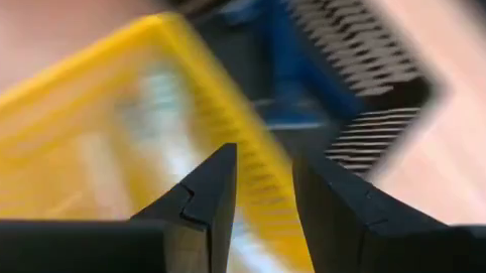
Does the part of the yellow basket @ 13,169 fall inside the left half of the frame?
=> Yes.
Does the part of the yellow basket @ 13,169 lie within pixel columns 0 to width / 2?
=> Yes.
